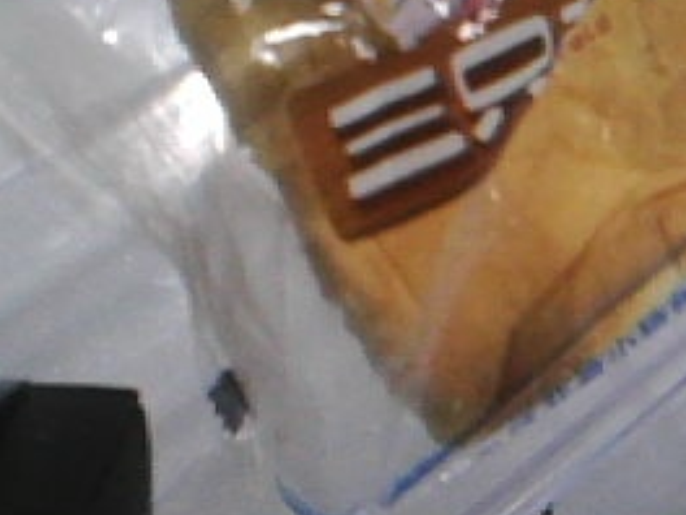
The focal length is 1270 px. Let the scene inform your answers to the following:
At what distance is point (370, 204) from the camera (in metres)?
0.154

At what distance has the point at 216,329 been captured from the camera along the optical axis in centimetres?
17.9

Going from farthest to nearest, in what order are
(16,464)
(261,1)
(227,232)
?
(227,232) → (261,1) → (16,464)

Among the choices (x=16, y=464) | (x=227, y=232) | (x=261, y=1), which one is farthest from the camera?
(x=227, y=232)

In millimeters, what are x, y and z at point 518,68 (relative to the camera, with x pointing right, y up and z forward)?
(21, 23, 150)

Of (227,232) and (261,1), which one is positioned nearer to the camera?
(261,1)

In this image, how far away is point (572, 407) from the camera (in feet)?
1.007

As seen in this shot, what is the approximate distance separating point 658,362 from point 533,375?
0.493 ft

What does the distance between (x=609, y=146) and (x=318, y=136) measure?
4.3cm

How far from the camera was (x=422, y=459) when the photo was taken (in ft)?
0.580

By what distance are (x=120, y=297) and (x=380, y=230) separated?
0.168 meters

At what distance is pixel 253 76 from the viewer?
14.5cm

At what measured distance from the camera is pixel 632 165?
170 millimetres

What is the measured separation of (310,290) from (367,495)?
3.4 centimetres

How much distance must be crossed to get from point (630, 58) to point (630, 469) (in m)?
0.165

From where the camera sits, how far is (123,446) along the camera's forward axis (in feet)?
0.353

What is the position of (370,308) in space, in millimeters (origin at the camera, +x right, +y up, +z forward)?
(3, -6, 162)

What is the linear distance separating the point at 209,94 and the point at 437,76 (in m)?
0.041

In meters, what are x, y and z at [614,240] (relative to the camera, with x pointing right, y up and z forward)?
(0.038, 0.002, 0.174)

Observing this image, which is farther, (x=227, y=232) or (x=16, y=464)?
(x=227, y=232)

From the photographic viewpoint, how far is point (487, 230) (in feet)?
0.536

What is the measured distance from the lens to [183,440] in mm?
302

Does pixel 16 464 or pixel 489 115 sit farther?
pixel 489 115
